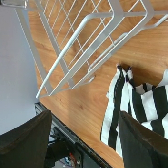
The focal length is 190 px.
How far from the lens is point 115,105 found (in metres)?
0.379

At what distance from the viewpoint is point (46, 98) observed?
0.749 meters

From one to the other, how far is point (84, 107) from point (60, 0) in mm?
287

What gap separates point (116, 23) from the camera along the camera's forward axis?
0.669ft

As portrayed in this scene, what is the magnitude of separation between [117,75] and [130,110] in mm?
70

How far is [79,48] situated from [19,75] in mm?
437

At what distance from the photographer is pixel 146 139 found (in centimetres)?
8.5

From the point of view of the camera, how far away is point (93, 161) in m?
0.536

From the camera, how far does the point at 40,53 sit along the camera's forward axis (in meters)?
0.690

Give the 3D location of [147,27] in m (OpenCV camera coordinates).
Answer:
(0.092, -0.081, 0.266)

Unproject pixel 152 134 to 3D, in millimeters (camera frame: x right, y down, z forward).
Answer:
(35, 26, 92)

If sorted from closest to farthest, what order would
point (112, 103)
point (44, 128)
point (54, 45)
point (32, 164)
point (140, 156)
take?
point (140, 156) < point (32, 164) < point (44, 128) < point (112, 103) < point (54, 45)

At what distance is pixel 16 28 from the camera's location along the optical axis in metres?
0.743

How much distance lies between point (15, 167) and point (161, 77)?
0.260 metres

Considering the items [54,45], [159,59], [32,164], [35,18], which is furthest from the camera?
[35,18]

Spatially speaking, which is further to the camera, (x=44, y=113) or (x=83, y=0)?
(x=83, y=0)

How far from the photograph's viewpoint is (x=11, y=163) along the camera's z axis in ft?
0.251

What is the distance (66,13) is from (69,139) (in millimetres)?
406

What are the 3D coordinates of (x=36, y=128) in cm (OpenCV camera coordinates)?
(-2.8, 2.6, 10.9)

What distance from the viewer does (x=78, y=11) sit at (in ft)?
1.424

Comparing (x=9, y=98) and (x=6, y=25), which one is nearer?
(x=6, y=25)

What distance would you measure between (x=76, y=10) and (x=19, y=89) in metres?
0.510

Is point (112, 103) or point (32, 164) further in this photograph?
point (112, 103)
